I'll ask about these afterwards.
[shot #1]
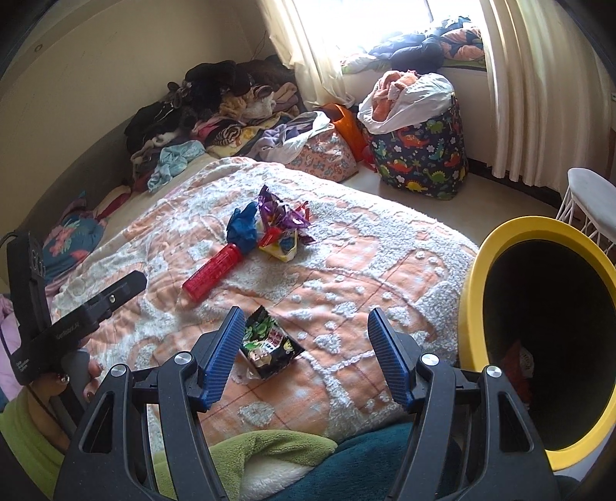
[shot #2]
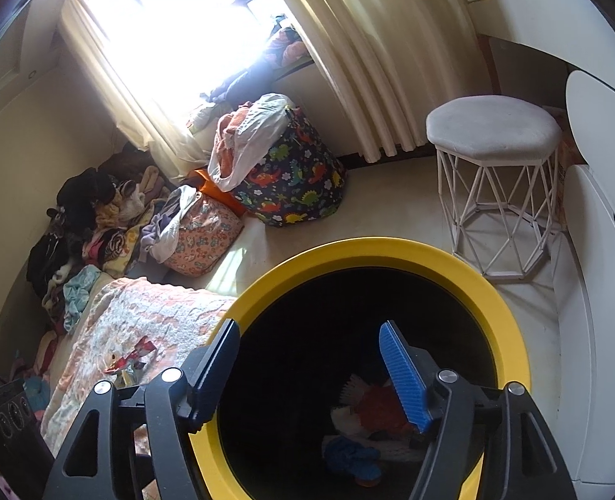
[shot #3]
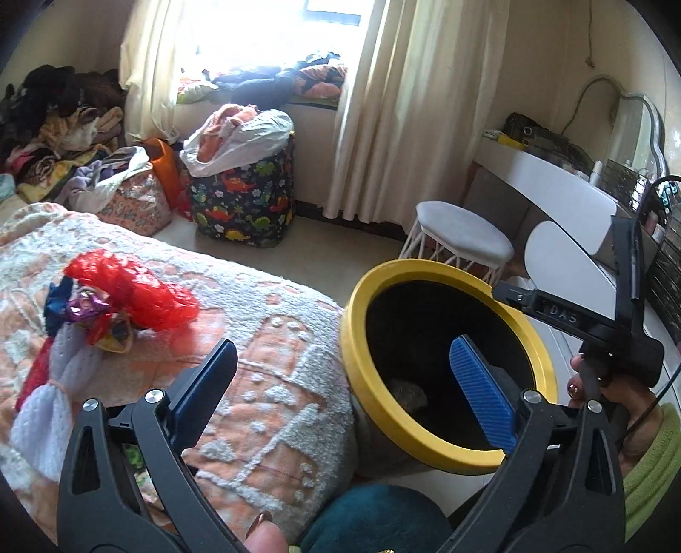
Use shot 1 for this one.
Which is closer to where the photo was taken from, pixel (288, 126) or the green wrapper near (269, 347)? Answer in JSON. {"result": "green wrapper near (269, 347)"}
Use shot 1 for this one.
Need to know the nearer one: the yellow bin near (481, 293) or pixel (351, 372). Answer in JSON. {"result": "yellow bin near (481, 293)"}
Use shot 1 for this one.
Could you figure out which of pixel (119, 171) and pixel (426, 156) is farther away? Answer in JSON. {"result": "pixel (119, 171)"}
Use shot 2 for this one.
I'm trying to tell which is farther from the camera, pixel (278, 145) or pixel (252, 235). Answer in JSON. {"result": "pixel (252, 235)"}
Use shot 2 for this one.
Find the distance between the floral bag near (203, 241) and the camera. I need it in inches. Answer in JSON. {"result_in": 54.2}
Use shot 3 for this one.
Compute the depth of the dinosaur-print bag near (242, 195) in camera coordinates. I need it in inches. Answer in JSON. {"result_in": 38.7}
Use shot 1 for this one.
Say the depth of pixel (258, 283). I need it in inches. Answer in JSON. {"result_in": 11.3}
